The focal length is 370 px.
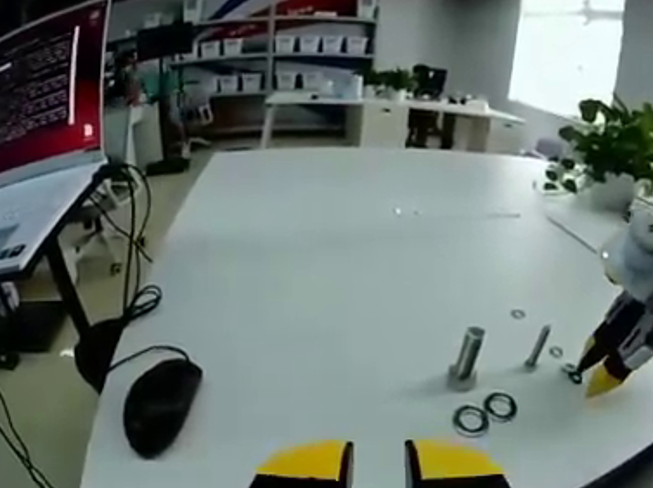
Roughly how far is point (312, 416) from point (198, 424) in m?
0.11

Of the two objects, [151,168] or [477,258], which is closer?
[477,258]

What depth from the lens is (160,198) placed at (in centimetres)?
310.4

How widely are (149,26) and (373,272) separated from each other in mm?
6344

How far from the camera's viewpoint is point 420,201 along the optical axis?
0.80 m

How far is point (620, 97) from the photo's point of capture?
2148mm

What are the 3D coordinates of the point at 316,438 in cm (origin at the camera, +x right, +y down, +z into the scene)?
(-1.3, 16.8, 28.7)

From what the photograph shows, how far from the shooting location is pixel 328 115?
5037 millimetres

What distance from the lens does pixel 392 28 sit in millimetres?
5056

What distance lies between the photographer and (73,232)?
75.13 inches

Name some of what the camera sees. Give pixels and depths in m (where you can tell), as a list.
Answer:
- monitor (30,92)
- black mouse (161,402): 0.286 m
- potted plant (624,139): 0.759 m
- studs (466,357): 0.322 m

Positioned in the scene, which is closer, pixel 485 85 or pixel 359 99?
pixel 359 99

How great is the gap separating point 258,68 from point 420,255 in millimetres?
5398

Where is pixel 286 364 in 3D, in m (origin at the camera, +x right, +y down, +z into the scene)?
(-0.044, 0.125, 0.370)

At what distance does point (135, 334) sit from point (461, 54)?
20.643 ft

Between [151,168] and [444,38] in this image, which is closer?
[151,168]

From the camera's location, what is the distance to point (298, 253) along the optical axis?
22.91 inches

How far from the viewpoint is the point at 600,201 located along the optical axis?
865mm
